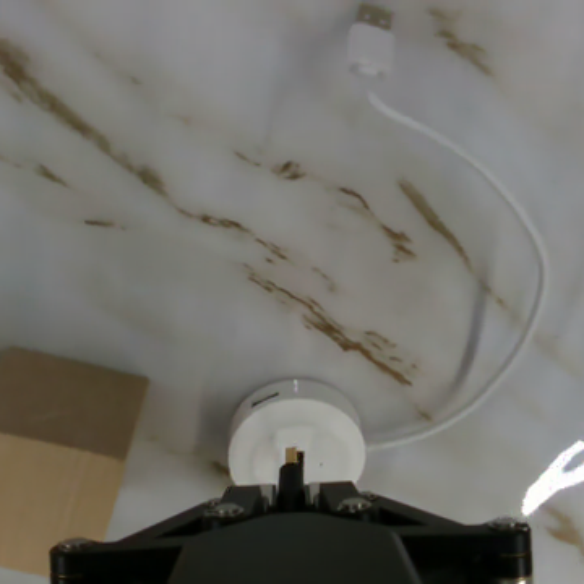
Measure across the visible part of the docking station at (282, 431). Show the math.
Actual size ~ 5.5 cm
Opposite edges: (231, 433), (361, 428)
Size in the image = sqrt((361 - 231)**2 + (433 - 428)**2) = 130 px
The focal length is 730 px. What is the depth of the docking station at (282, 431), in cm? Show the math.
Distance = focal length * actual size / size in the image = 730 * 5.5 / 130 = 30.9 cm
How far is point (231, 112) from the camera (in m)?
0.27
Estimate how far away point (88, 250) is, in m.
0.29
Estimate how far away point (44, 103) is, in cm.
26.8
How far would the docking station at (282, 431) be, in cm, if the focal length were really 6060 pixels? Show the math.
Distance = focal length * actual size / size in the image = 6060 * 5.5 / 130 = 256.4 cm
